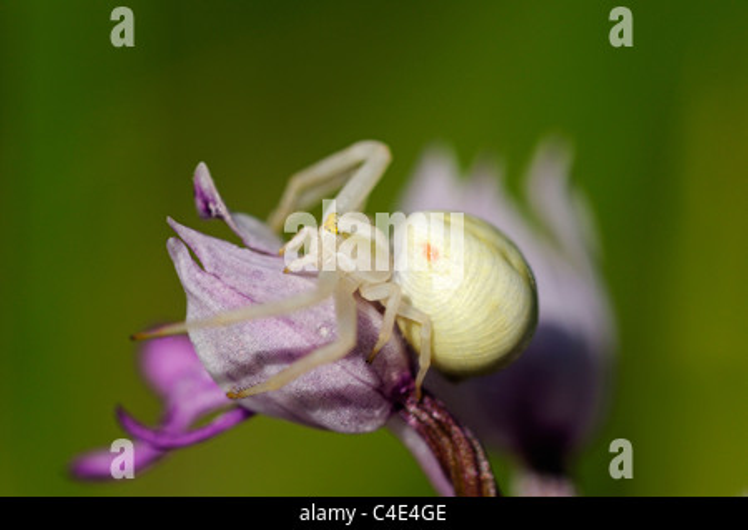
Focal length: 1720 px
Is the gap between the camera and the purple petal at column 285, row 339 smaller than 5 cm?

no

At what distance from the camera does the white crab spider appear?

7.0 cm from the camera.

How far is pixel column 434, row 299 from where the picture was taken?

Looks like 6.9 cm.

